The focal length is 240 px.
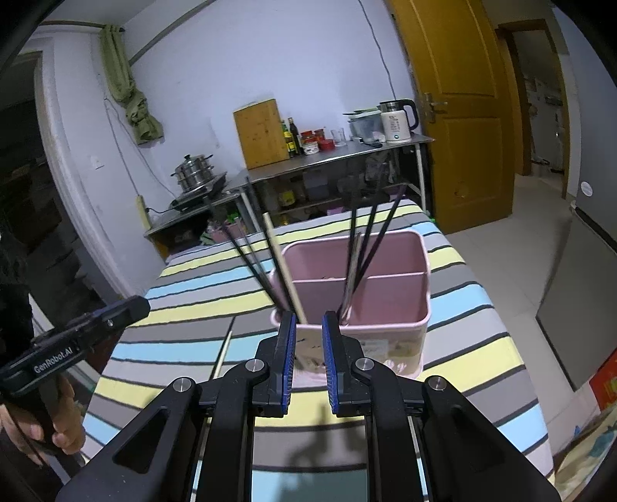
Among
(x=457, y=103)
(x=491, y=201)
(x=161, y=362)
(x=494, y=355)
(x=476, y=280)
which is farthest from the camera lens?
(x=491, y=201)

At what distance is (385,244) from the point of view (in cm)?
23.9

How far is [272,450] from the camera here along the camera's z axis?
0.20 metres

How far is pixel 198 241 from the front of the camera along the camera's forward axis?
57.47 inches

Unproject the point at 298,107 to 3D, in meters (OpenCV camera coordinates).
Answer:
(-0.053, -1.014, 1.355)

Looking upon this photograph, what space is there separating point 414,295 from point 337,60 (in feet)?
5.43

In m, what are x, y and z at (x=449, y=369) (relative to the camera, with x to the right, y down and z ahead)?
(0.165, 0.127, 0.216)

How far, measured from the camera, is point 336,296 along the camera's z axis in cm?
23.5

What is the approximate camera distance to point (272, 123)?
1360mm

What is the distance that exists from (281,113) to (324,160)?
588 mm

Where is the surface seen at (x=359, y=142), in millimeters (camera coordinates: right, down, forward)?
(331, -729, 1334)

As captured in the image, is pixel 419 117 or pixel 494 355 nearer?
pixel 494 355

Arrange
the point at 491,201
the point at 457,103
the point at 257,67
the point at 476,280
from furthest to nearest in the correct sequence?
the point at 491,201 → the point at 257,67 → the point at 457,103 → the point at 476,280

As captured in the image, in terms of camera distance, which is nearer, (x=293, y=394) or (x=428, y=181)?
(x=293, y=394)

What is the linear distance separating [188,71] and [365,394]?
76.82 inches

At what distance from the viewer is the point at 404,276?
204 mm

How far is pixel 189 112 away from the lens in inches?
52.00

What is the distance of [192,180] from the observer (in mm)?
1299

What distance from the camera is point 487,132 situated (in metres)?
1.06

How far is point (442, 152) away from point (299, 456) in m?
1.54

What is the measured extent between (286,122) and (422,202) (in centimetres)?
101.6

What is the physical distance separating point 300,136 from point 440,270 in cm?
139.3

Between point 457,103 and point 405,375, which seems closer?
point 405,375
